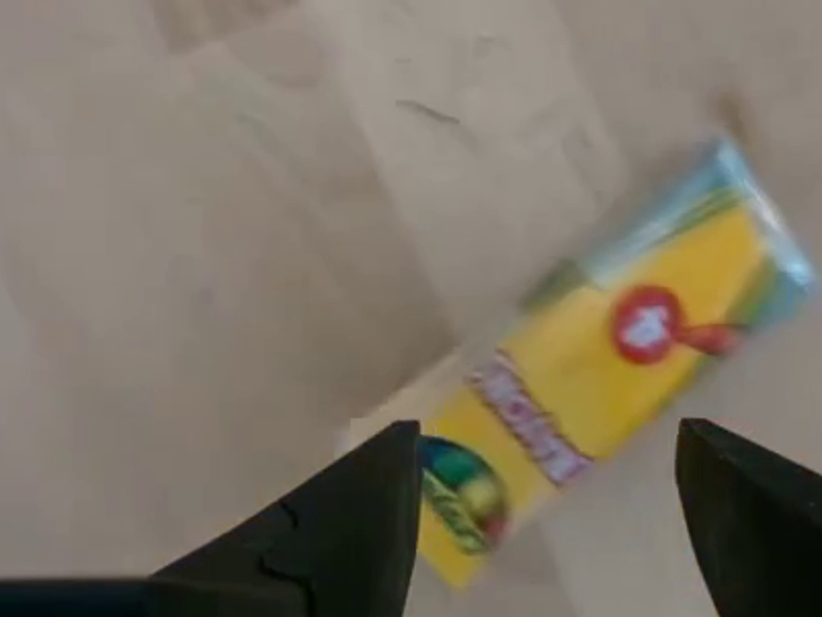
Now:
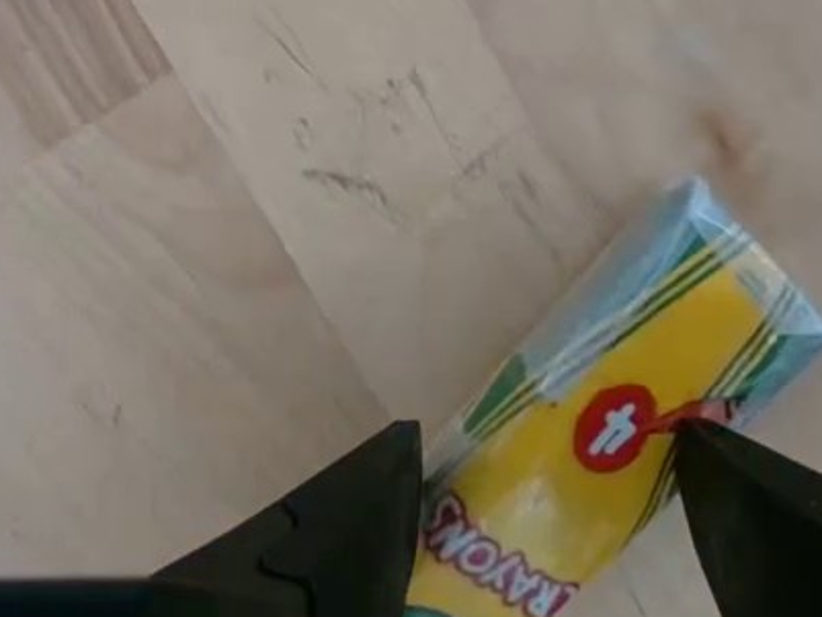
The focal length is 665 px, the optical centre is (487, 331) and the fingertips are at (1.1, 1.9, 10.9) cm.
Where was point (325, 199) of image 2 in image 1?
[414, 126]
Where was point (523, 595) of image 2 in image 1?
[546, 455]
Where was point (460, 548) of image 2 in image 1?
[502, 396]
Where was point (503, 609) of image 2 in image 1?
[527, 463]
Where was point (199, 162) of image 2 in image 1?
[311, 84]
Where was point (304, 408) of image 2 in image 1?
[373, 297]
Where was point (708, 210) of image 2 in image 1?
[729, 156]
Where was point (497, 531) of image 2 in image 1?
[534, 391]
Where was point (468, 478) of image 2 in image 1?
[511, 350]
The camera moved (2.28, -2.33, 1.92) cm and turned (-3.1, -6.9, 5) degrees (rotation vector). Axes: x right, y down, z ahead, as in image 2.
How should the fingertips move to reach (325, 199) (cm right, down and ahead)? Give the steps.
Match in image 1: (414, 126)
Lens distortion: small
Without the rotation = (414, 126) rotated by (3.1, 6.9, -5) degrees = (474, 91)
Parallax in x = 474 - 325 = 149 px
Pixels from centre = 474 - 487 = -13 px
Depth = (focal length × move right - pixels from centre × move ahead) / parallax = (665 × 2.28 - (-13) × 1.92) / 149 = (1516.2 - (-24.96)) / 149 = 1541.16 / 149 = 10.3 cm
Right of the camera = (x - centre x) × depth / focal length = (325 - 487) × 10.3 / 665 = -2.5 cm
Down from the camera = (y - centre y) × depth / focal length = (199 - 331) × 10.3 / 665 = -2.0 cm
Offset = (right, down, depth) - fingertips = (-2.5, -2.0, 10.3) - (1.1, 1.9, 10.9) = (-3.6, -3.9, -0.6) cm
Between the fingers? no
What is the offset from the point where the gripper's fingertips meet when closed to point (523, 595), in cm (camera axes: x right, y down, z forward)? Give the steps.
Match in image 1: (546, 455)
Lens distortion: small
Without the rotation = (546, 455) rotated by (3.1, 6.9, -5) degrees = (636, 411)
Parallax in y = 411 - 595 = -184 px
Pixels from centre = 411 - 331 = 80 px
Depth = (focal length × move down - pixels from centre × move ahead) / parallax = (665 × (-2.33) - 80 × 1.92) / (-184) = (-1549.45 - 153.6) / (-184) = -1703.05 / (-184) = 9.3 cm
Right of the camera = (x - centre x) × depth / focal length = (523 - 487) × 9.3 / 665 = 0.5 cm
Down from the camera = (y - centre y) × depth / focal length = (595 - 331) × 9.3 / 665 = 3.7 cm
Offset = (right, down, depth) - fingertips = (0.5, 3.7, 9.3) - (1.1, 1.9, 10.9) = (-0.6, 1.8, -1.6) cm
Between the fingers? maybe
